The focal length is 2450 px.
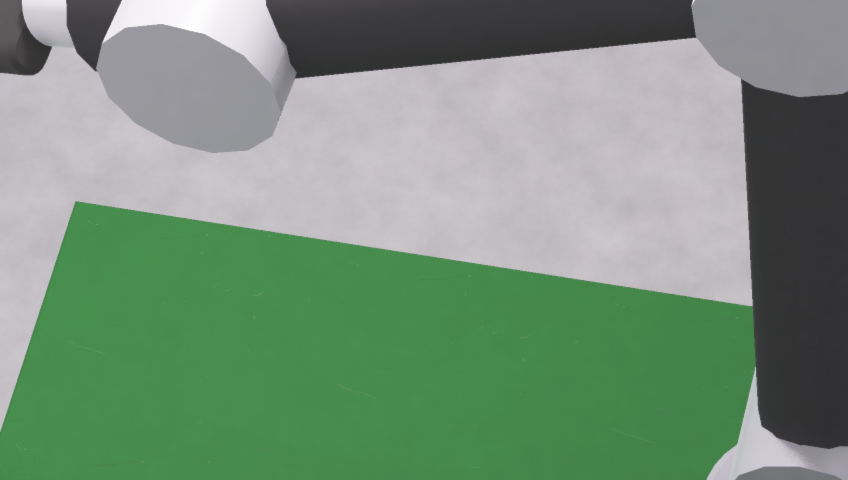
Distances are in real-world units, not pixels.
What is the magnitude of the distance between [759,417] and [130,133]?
1277 mm

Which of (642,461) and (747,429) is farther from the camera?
(642,461)

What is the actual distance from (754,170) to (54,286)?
57.7 cm

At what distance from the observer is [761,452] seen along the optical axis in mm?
1367

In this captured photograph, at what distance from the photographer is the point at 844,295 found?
1.248 meters

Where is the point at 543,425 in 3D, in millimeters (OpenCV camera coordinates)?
(75, 117, 1549)

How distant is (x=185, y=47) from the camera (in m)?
1.110

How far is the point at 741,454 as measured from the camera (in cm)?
138.4

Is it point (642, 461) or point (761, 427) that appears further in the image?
point (642, 461)

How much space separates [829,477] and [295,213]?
3.957 feet

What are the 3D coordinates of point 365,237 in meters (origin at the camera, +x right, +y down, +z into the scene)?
(-0.059, -0.003, 2.474)

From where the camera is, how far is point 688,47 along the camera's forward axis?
2.628 metres

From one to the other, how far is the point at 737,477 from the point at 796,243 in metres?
0.207

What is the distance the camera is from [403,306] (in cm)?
160.0

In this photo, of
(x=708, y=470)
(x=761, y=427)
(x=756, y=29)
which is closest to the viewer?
(x=756, y=29)

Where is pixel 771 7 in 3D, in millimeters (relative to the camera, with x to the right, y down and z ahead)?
(151, -101, 1064)

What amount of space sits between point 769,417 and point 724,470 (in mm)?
138

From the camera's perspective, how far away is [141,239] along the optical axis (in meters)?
1.628

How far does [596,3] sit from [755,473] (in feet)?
1.238

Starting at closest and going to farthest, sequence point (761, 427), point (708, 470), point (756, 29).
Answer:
point (756, 29) → point (761, 427) → point (708, 470)

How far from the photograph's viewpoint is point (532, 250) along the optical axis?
2.468 meters

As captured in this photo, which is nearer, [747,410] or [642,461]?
[747,410]

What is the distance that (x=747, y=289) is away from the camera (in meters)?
2.445
